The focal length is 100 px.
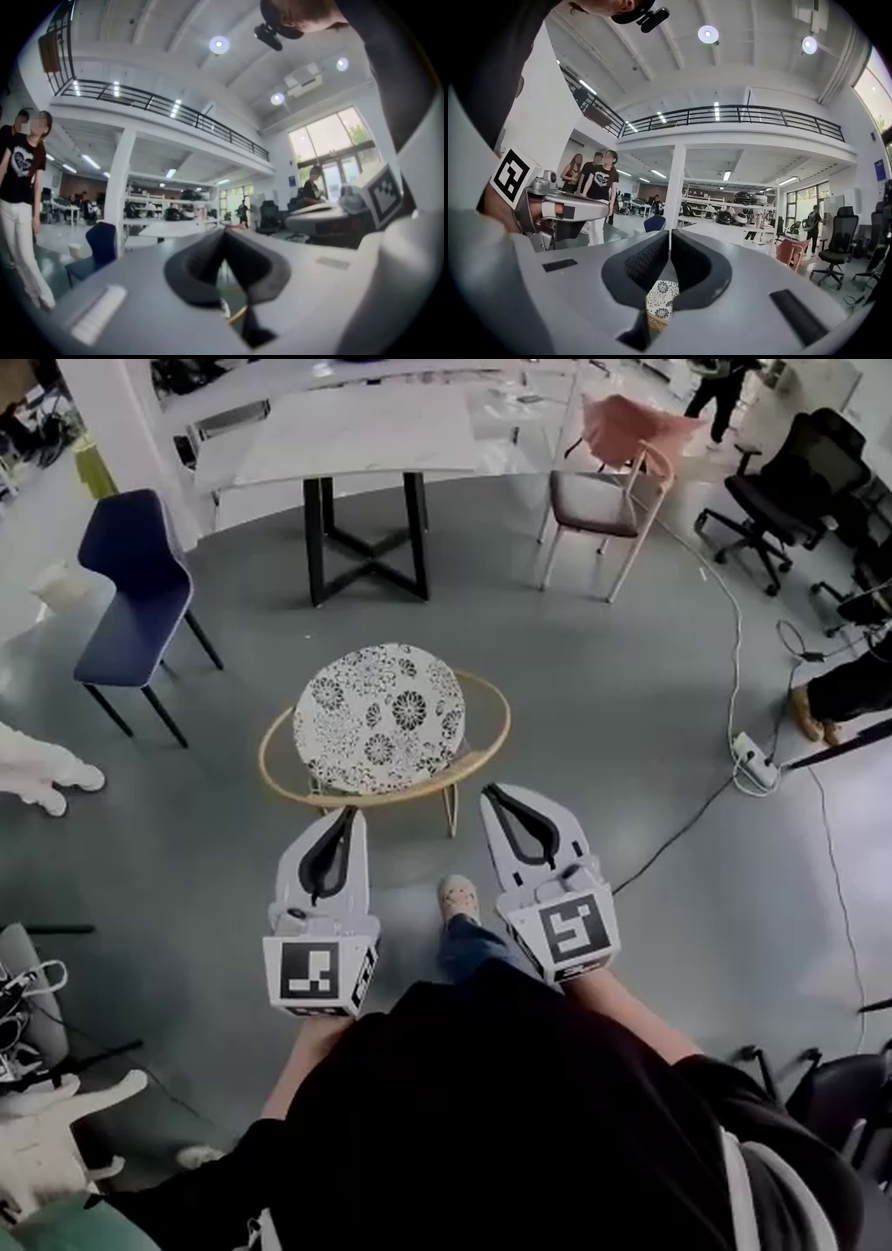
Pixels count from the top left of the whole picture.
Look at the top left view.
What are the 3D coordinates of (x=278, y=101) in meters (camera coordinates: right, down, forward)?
(2.183, -3.050, 3.215)

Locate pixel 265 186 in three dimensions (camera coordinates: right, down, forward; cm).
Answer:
(203.7, 38.0, 473.8)

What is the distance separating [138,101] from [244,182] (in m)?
5.51

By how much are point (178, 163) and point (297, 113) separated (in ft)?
17.25

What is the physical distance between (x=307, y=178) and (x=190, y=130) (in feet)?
14.35

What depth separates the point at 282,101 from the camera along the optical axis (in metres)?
3.17

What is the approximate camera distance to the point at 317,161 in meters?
3.23

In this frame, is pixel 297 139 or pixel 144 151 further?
pixel 297 139

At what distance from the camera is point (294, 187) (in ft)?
11.95

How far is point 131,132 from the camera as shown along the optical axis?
1.33 m

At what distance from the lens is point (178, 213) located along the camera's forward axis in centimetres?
193.9

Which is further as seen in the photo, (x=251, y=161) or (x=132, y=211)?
(x=251, y=161)

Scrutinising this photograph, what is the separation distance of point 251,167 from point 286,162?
2074 millimetres

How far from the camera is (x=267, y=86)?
11.195ft

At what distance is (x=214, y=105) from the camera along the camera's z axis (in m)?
3.37

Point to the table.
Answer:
[170,228]

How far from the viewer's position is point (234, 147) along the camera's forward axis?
2.79 m

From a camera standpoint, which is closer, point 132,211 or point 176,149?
point 132,211
